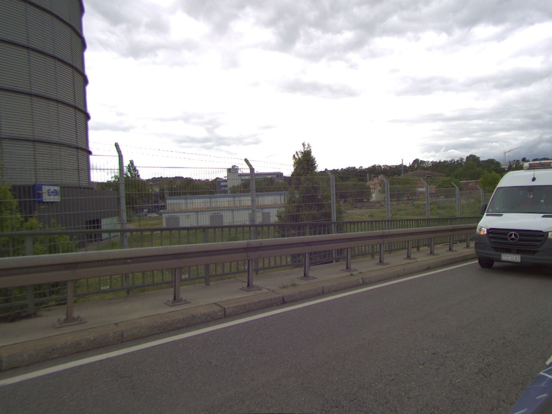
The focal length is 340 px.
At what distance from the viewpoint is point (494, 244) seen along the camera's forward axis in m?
8.16

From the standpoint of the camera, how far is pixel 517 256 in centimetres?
771

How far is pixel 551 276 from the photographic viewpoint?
24.7 feet

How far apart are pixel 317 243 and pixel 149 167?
3325 mm

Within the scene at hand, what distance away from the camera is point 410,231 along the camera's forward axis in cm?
909

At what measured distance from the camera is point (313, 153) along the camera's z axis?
462 inches

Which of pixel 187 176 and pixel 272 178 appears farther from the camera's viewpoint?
pixel 272 178

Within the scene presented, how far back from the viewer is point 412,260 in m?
8.66

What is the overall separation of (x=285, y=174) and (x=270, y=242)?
206cm

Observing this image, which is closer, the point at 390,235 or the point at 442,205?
the point at 390,235

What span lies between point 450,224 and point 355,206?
356cm

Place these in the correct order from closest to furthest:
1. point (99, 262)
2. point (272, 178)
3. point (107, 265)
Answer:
point (272, 178) → point (107, 265) → point (99, 262)

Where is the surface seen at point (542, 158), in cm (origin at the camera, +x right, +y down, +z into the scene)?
(721, -125, 927)

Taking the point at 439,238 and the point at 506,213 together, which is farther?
the point at 439,238

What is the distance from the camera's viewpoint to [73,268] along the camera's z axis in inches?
1182

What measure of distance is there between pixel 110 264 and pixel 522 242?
33592 mm

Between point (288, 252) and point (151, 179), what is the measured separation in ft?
8.53

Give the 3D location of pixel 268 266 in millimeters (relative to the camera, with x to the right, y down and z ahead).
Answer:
(-495, 4114, 24524)

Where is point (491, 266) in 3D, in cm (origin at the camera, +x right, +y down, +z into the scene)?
(546, 146, 870)

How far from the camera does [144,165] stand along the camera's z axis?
17.9 ft

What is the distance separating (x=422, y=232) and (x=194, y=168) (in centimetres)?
657

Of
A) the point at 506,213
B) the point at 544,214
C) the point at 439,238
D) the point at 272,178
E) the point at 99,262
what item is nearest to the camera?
the point at 272,178

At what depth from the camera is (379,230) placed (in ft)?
26.4
